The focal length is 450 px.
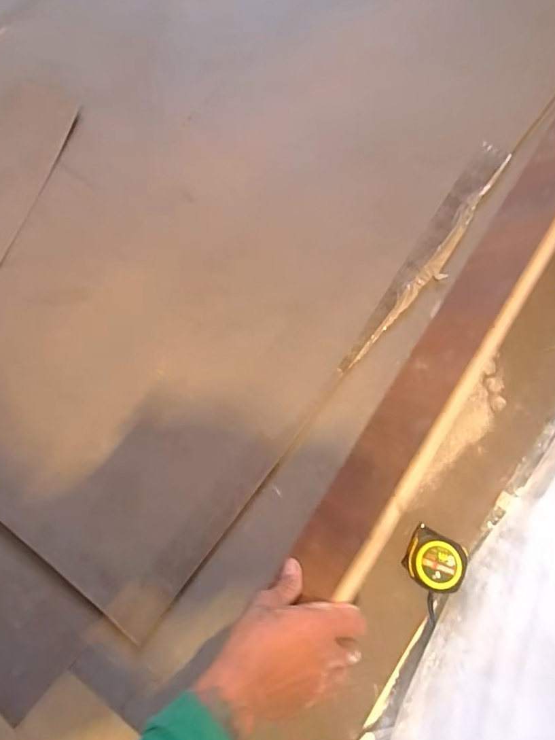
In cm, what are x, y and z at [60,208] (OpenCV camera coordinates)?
(-30.4, -22.7, 65.3)

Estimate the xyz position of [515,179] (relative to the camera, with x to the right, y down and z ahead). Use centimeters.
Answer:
(32.3, -25.9, 60.5)

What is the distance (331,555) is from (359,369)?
23.2 cm

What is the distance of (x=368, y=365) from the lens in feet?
1.917

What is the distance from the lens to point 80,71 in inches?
27.93

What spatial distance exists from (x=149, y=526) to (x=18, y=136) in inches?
23.09

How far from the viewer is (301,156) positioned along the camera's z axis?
0.675m

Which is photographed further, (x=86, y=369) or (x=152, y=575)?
(x=86, y=369)

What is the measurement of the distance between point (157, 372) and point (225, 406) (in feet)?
0.330

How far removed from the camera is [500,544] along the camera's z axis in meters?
0.515

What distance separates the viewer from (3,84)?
27.13 inches

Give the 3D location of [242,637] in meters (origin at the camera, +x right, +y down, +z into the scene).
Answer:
(-0.029, 0.231, 0.393)

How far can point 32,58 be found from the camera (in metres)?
0.698

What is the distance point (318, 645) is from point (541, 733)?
186 mm

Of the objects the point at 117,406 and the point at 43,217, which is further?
the point at 43,217

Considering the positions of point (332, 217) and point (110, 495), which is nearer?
point (110, 495)

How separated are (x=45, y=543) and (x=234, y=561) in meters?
0.224

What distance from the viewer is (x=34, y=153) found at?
0.675 metres

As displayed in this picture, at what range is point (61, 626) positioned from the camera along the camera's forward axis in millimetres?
524

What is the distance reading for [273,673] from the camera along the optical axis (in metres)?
0.378

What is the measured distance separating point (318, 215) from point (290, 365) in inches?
8.90
